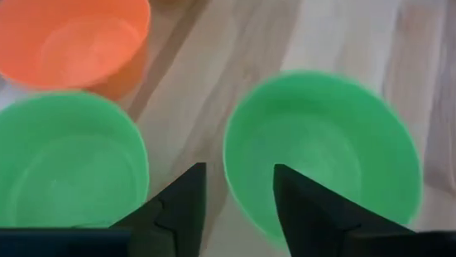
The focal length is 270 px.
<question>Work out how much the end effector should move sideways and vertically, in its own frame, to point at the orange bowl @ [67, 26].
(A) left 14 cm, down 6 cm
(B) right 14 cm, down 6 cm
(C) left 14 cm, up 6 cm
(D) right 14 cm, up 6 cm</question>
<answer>(C) left 14 cm, up 6 cm</answer>
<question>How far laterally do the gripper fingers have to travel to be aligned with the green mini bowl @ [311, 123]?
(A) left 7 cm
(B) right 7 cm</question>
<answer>(B) right 7 cm</answer>
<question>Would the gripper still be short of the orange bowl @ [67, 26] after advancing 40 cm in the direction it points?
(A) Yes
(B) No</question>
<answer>(B) No</answer>
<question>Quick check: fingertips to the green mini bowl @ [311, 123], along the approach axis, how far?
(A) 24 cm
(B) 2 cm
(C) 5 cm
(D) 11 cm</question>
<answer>(D) 11 cm</answer>
